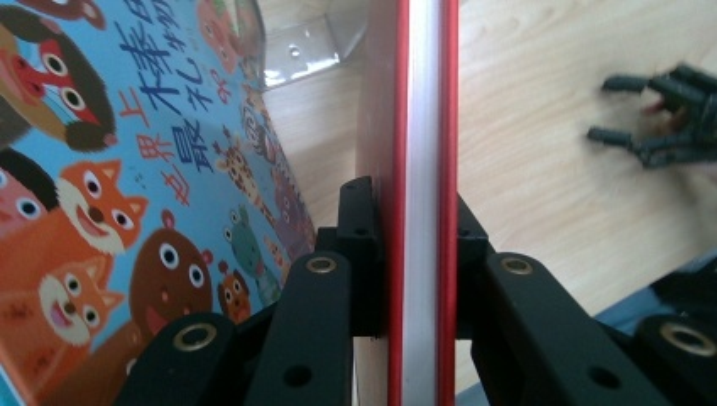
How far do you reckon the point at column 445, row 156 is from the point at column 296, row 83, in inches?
11.2 in
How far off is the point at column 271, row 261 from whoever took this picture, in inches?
8.7 in
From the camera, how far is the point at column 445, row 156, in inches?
2.9 in
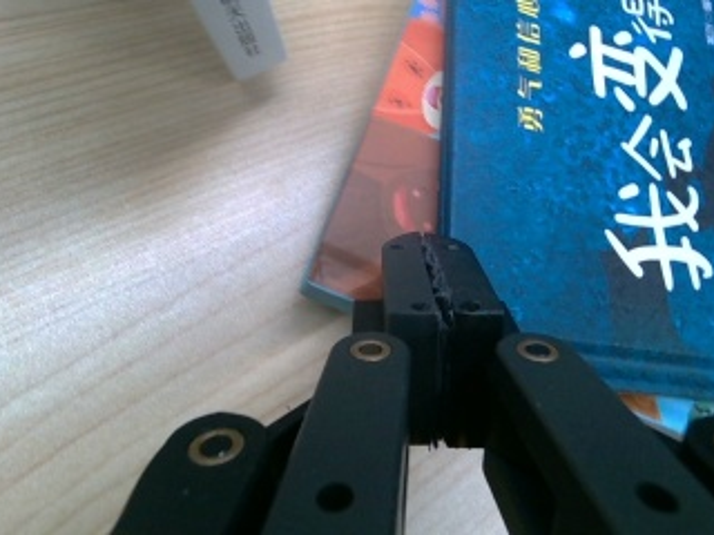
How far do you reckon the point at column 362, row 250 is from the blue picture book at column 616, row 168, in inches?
3.1 in
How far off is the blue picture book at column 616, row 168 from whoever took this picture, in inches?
5.2 in
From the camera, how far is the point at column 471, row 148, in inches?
4.8 in
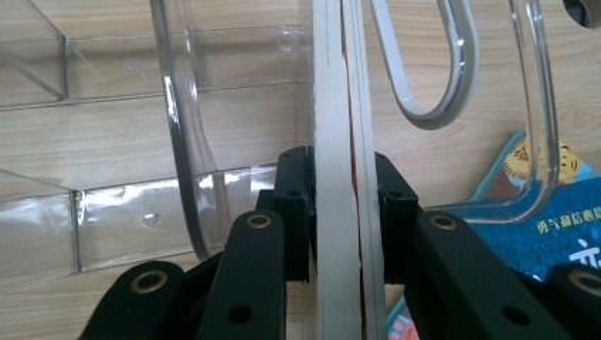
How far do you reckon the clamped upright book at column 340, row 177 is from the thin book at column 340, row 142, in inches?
0.4 in
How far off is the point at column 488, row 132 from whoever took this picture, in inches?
9.3 in
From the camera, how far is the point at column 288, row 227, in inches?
3.2 in
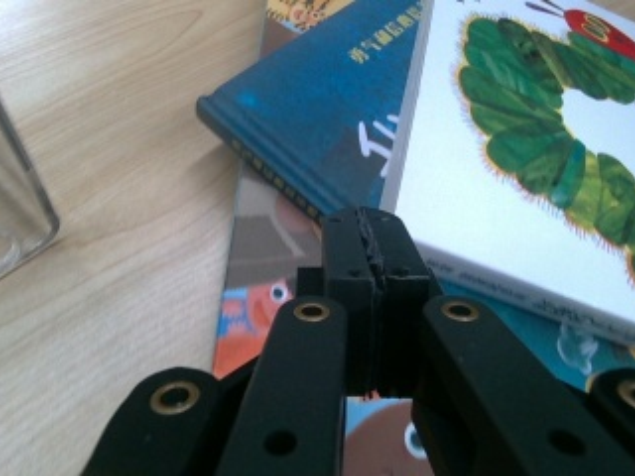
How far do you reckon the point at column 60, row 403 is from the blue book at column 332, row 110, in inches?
5.0 in
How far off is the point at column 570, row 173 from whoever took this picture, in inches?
6.0 in
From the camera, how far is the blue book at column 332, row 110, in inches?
6.2 in
